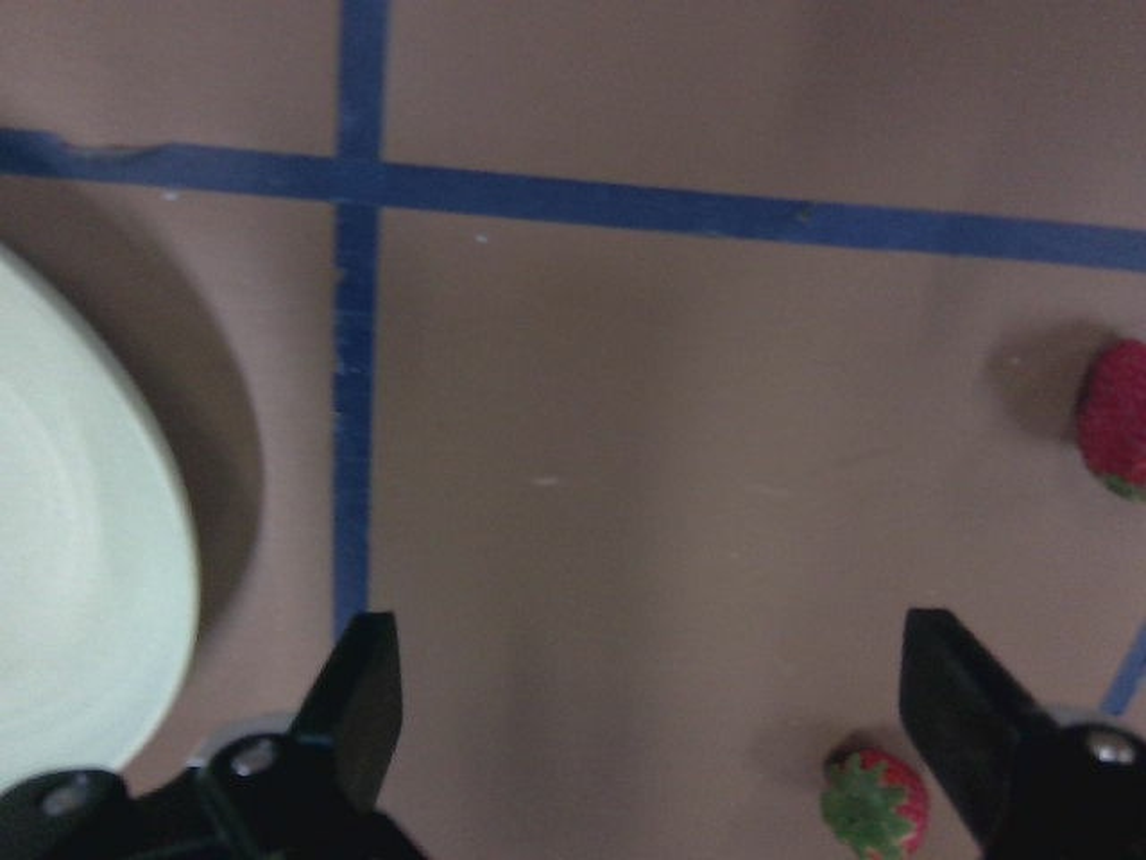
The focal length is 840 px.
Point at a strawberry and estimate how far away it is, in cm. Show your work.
Pixel: (872, 805)
Opposite edges: (822, 803), (928, 803)
Size in pixels = 928 − 822 = 106 px
Physical size ≈ 3.1 cm
Distance = focal length × physical size ÷ size in pixels = 840 × 3.1 ÷ 106 = 24.6 cm
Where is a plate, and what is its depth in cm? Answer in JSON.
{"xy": [97, 536], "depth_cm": 20.6}
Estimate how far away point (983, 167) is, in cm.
18.7
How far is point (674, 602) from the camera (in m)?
0.238
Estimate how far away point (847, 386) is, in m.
0.210
